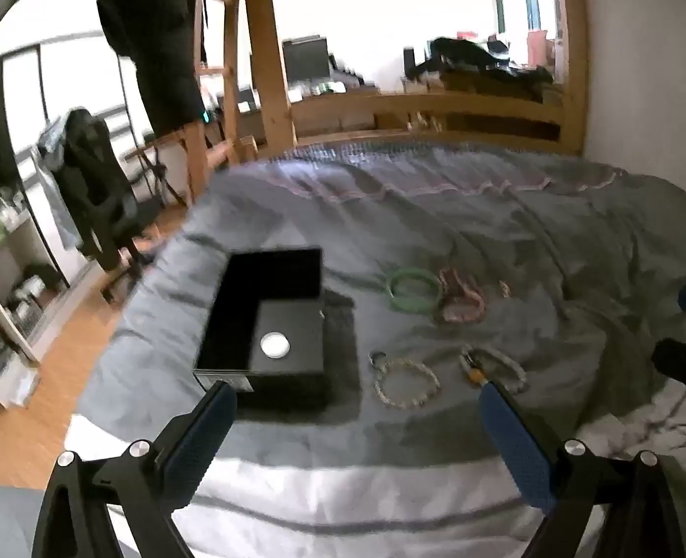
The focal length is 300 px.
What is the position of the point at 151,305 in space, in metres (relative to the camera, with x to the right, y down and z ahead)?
(-0.240, 0.029, 0.326)

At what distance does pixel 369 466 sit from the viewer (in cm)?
19.2

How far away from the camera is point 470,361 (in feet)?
0.92

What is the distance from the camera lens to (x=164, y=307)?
33.2 centimetres

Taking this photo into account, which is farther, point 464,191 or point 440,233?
point 464,191

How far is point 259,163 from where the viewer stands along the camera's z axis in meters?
0.66

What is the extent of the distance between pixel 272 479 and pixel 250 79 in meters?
2.27

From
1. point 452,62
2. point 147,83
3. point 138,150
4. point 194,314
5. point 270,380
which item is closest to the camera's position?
point 270,380

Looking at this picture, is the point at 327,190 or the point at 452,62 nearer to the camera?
the point at 327,190

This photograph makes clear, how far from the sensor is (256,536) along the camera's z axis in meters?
0.15

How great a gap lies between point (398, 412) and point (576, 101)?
4.037 ft

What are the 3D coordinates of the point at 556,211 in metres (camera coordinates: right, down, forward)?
(0.391, -0.133, 0.454)

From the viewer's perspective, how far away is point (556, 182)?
1.776 ft

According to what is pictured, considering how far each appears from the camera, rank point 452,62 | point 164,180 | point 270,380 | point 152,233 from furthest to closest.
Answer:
point 152,233 > point 164,180 > point 452,62 > point 270,380

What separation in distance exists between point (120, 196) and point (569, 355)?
1.62 m

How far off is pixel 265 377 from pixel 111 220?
4.655ft

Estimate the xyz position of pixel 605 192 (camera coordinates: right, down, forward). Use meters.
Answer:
(0.594, -0.216, 0.483)

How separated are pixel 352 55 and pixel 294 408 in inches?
86.35

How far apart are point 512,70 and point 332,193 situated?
2.874 ft

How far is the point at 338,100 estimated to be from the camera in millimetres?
878

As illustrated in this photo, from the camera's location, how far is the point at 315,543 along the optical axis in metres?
0.15

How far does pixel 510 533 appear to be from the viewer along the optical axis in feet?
0.46

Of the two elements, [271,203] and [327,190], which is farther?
[327,190]
